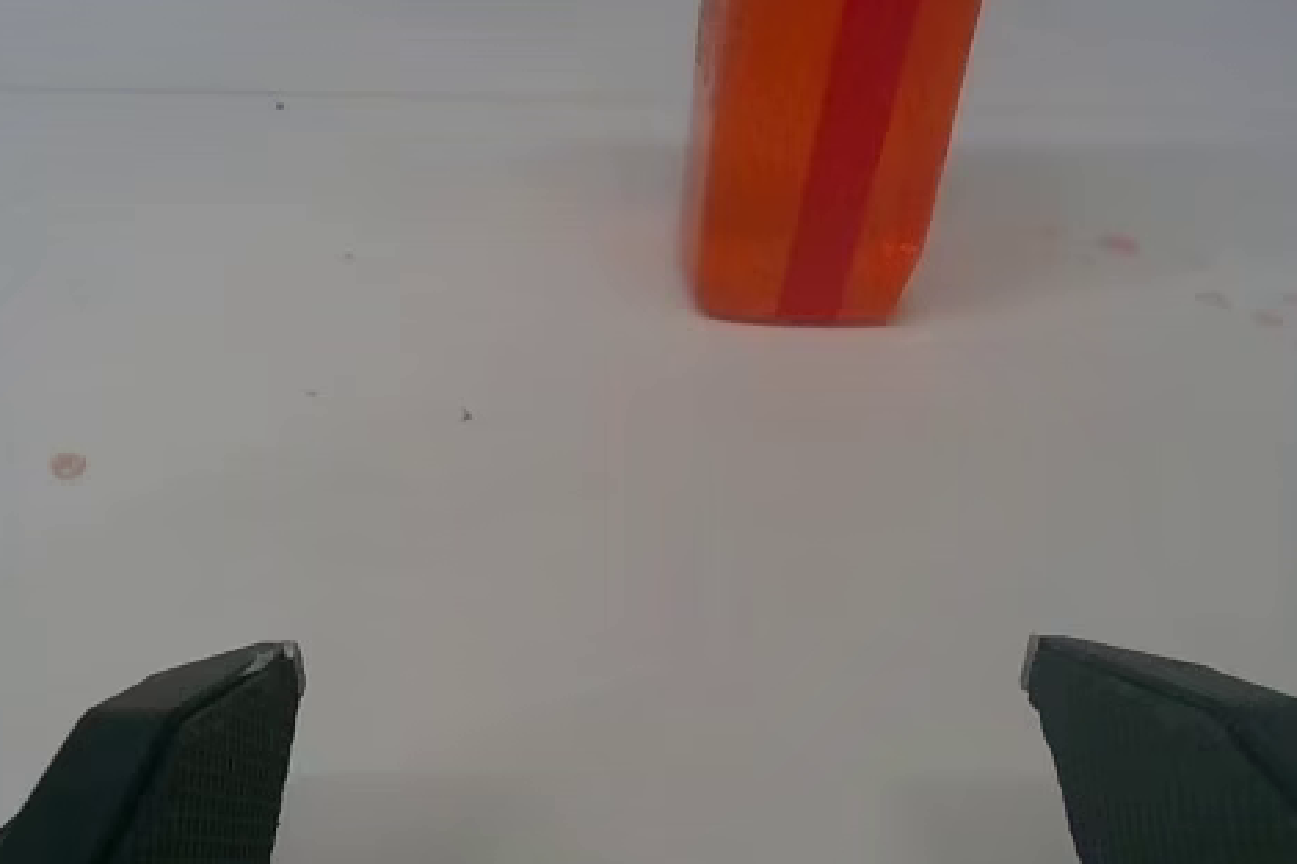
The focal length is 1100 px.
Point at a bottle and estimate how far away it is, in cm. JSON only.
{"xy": [837, 15], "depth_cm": 17.2}
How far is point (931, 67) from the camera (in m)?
0.18
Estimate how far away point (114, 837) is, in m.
0.07
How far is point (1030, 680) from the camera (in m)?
0.10
